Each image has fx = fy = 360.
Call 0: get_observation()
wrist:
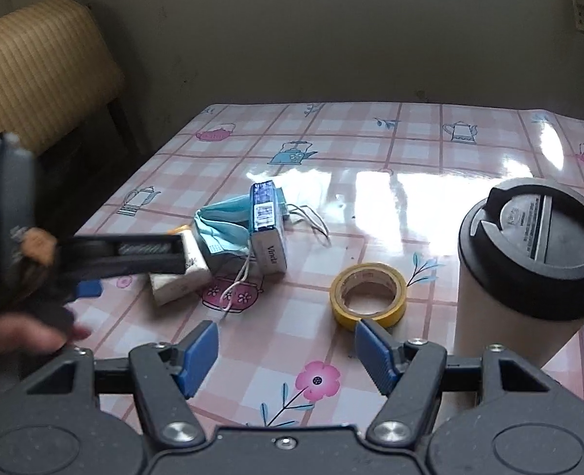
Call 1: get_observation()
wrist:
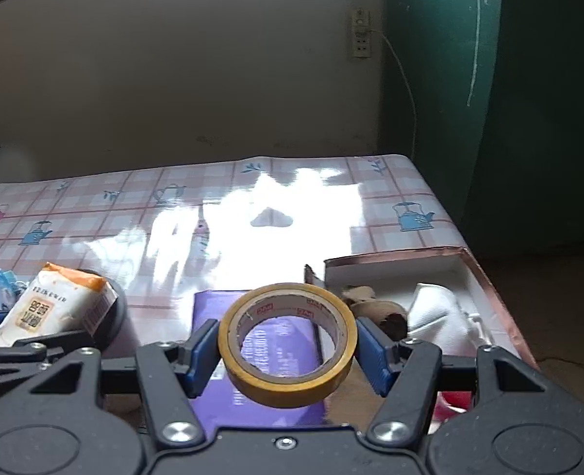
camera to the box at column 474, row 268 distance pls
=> 0.372 metres
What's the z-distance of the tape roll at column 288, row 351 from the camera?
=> 0.253 metres
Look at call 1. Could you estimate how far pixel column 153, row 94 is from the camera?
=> 1.048 metres
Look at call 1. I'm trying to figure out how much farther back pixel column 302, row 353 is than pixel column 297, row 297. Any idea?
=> 0.106 metres
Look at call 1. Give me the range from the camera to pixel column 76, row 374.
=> 0.077 metres
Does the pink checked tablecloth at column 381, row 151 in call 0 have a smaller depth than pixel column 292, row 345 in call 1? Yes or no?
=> no
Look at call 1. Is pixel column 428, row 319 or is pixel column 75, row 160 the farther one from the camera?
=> pixel column 75, row 160
